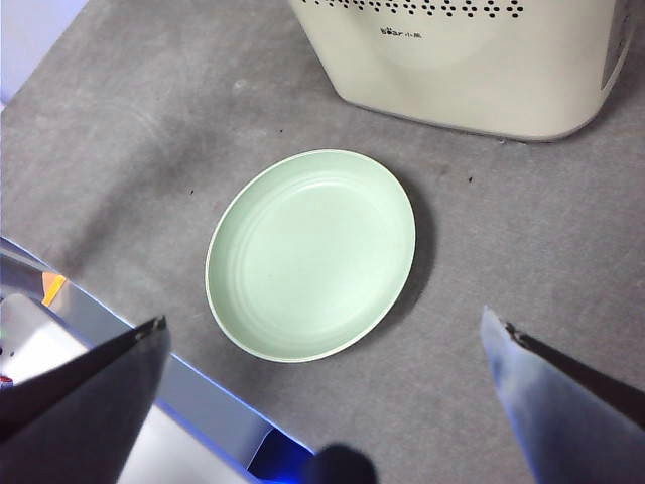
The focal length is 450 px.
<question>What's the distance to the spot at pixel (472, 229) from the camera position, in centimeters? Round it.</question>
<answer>37 centimeters.</answer>
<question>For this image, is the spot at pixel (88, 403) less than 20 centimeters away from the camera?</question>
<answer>Yes.</answer>
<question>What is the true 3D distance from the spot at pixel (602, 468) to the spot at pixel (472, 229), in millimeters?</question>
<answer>297 millimeters.</answer>
